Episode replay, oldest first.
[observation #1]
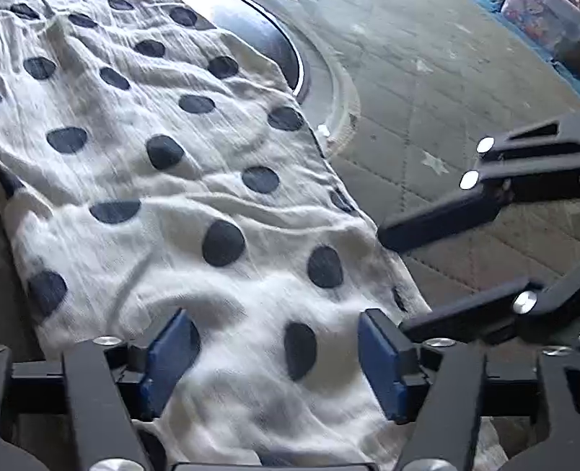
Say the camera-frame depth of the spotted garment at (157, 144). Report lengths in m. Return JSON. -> {"value_m": 0.237}
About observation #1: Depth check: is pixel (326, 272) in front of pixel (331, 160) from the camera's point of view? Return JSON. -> {"value": true}
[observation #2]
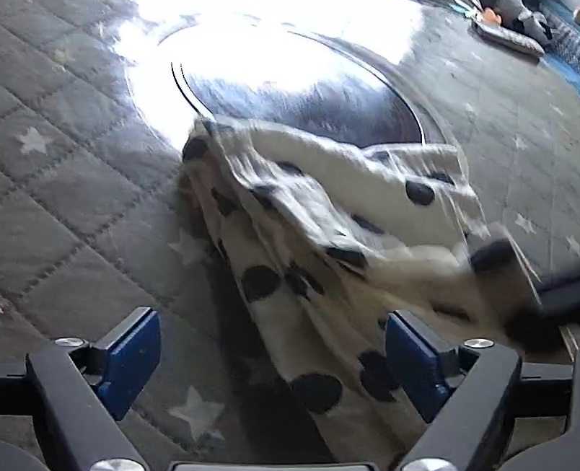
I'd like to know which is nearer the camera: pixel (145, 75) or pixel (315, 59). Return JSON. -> {"value": "pixel (145, 75)"}
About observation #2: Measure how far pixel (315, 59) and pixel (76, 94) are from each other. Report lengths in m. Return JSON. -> {"value_m": 0.253}
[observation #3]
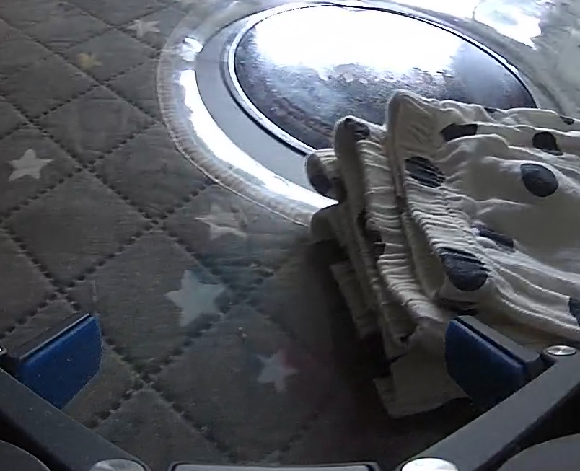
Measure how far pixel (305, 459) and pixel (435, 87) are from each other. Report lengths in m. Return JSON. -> {"value_m": 0.274}
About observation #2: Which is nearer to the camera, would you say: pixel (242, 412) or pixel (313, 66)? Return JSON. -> {"value": "pixel (242, 412)"}
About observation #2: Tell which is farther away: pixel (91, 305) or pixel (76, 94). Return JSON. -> {"value": "pixel (76, 94)"}
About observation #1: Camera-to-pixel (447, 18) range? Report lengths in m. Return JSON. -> {"value_m": 0.640}
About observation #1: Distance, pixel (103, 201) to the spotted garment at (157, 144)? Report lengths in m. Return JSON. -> {"value_m": 0.045}
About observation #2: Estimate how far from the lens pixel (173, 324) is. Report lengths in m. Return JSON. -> {"value_m": 0.247}
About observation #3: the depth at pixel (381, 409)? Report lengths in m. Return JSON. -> {"value_m": 0.187}
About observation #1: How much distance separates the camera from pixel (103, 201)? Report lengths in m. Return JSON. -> {"value_m": 0.205}
